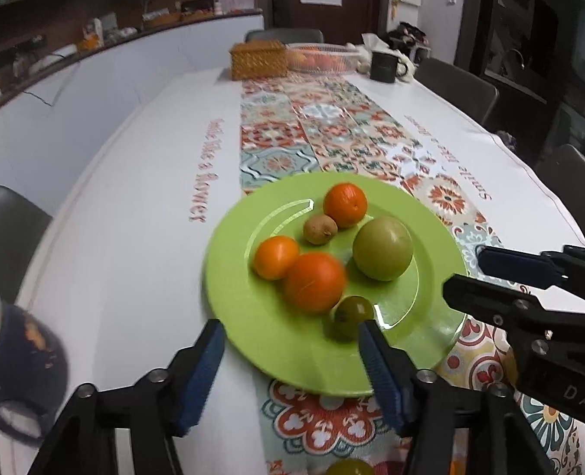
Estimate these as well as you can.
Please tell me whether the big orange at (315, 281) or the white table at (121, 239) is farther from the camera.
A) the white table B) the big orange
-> A
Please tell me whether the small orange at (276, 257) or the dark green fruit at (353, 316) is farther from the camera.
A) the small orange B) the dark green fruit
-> A
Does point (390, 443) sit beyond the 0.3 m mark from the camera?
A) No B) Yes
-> A
